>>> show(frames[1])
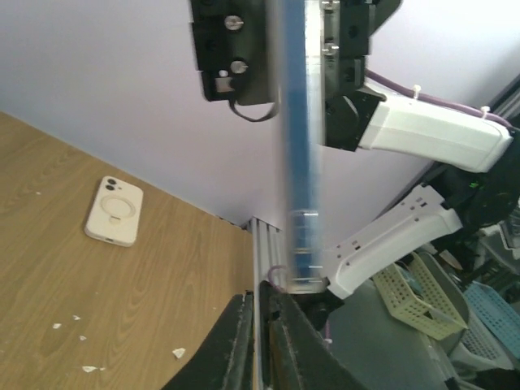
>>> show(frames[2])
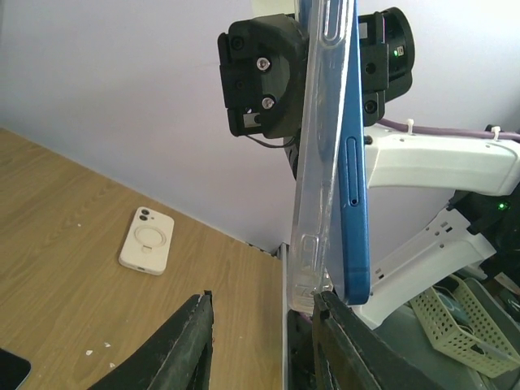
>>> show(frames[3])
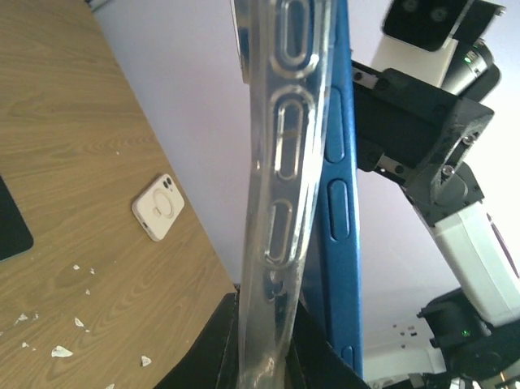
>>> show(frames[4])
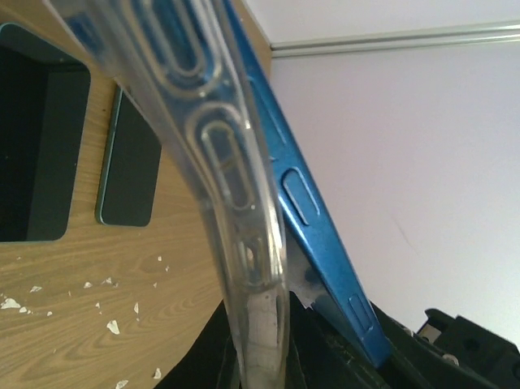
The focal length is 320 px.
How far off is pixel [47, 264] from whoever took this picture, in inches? roughly 9.9 in
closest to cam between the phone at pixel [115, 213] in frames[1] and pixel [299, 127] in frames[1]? pixel [299, 127] in frames[1]
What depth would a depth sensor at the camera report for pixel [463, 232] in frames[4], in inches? roughly 25.1 in
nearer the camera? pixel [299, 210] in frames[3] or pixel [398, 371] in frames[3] pixel [299, 210] in frames[3]
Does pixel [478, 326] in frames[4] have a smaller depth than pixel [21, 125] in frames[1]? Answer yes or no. yes
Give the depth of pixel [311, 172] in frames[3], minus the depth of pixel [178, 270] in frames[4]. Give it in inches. -14.5 in
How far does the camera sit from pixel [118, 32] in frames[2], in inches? roughly 23.2 in
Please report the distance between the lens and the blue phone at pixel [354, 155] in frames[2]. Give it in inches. roughly 3.4 in
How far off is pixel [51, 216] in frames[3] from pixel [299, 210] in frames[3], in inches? roughly 15.1 in
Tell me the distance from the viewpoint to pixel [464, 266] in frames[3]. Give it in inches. roughly 13.3 in
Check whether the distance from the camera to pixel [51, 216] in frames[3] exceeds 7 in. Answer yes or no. yes
